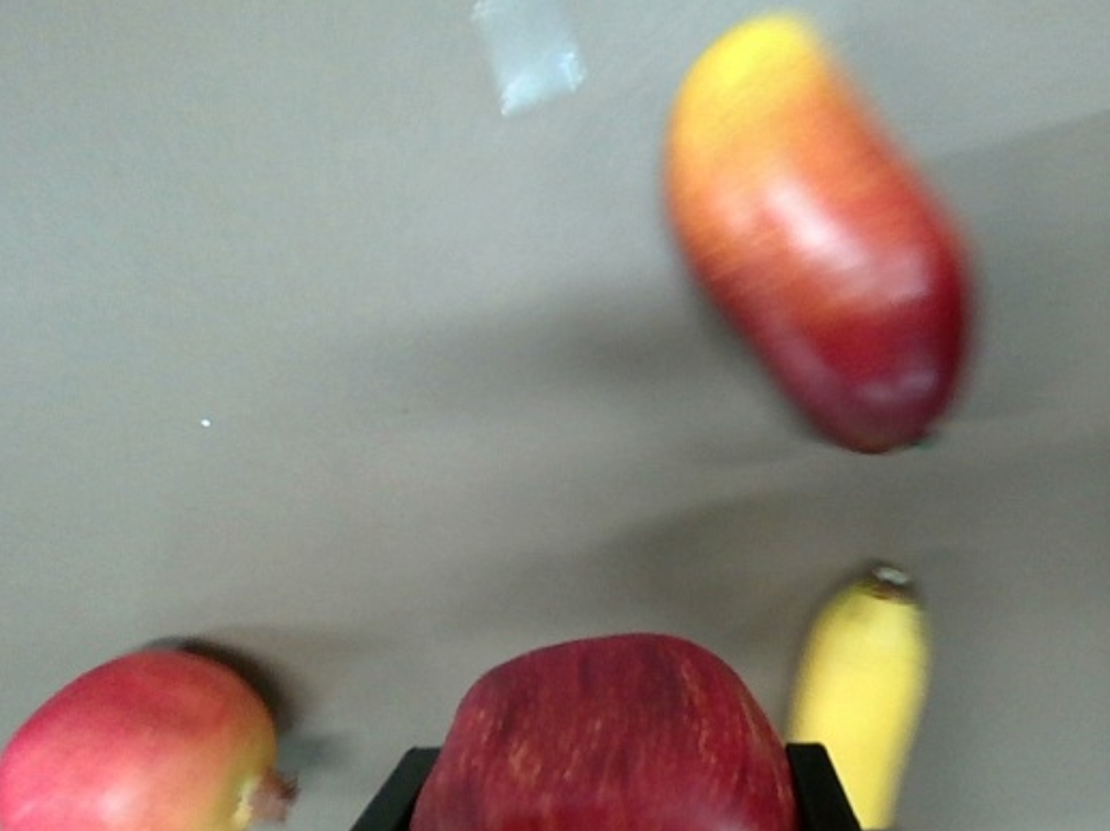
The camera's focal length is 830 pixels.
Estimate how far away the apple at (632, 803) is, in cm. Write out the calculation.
Real size ~ 5.8 cm
Edge pixels: (416, 803), (793, 803)
Apparent size = 793 - 416 = 377 px
Depth = focal length * real size / apparent size = 830 * 5.8 / 377 = 12.8 cm
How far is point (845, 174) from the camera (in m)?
0.207
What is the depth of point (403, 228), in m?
0.258
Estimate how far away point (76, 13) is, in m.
0.240
